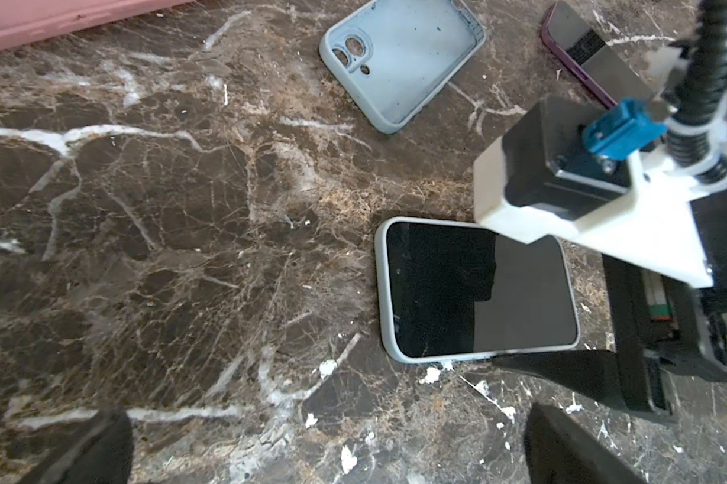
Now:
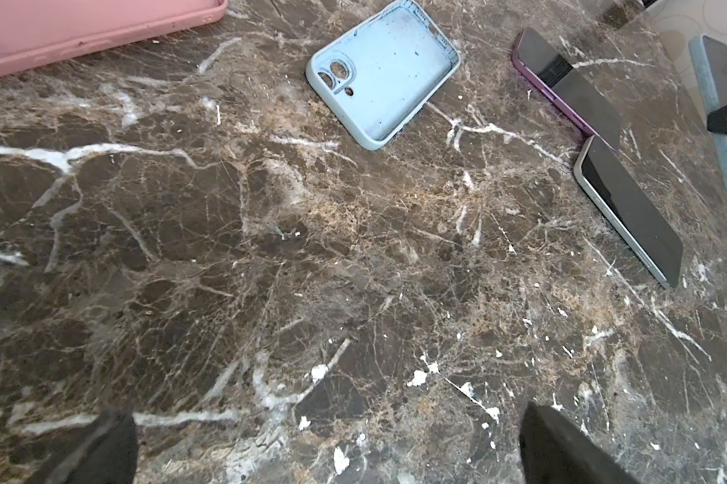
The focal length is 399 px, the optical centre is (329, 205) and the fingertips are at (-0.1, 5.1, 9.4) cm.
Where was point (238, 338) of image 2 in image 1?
[243, 332]
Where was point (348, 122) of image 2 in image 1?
[363, 103]
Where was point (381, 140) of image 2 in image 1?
[398, 123]
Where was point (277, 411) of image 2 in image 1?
[283, 407]
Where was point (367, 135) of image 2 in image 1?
[383, 117]
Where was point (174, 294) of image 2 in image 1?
[177, 284]
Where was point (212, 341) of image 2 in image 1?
[216, 335]
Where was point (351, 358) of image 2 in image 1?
[361, 354]
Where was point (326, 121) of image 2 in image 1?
[340, 102]
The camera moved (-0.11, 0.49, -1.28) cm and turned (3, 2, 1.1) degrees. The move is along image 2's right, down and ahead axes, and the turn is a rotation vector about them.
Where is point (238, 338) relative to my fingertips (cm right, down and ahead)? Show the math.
Same point in image 1: (243, 332)
Lens distortion: small
Corrected for the turn = (243, 332) rotated by (-3, -2, -1.1) degrees = (229, 358)
Shift in y = 358 - 338 = 20 px
Pixels from centre = 358 - 205 = 153 px
Depth = (focal length · move down - pixels from centre · move ahead) / shift = (399 · 0.49 - 153 · (-1.28)) / 20 = (195.51 - (-195.84)) / 20 = 391.35 / 20 = 19.6 cm
Right of the camera ≈ -4.5 cm
Down from the camera ≈ 6.1 cm
Offset = (right, down, depth) - fingertips = (-4.5, 6.1, 19.6) - (-0.1, 5.1, 9.4) = (-4.4, 1.0, 10.2) cm
Between the fingers? no
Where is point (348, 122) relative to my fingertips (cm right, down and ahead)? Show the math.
Same point in image 1: (363, 103)
Lens distortion: small
Corrected for the turn = (363, 103) rotated by (-3, -2, -1.1) degrees = (347, 125)
Shift in y = 125 - 122 = 3 px, too small to triangulate
Estimated depth ≈ 26.4 cm
Right of the camera ≈ 1.3 cm
Down from the camera ≈ -5.2 cm
Offset = (right, down, depth) - fingertips = (1.3, -5.2, 26.4) - (-0.1, 5.1, 9.4) = (1.4, -10.3, 17.0) cm
Between the fingers? no
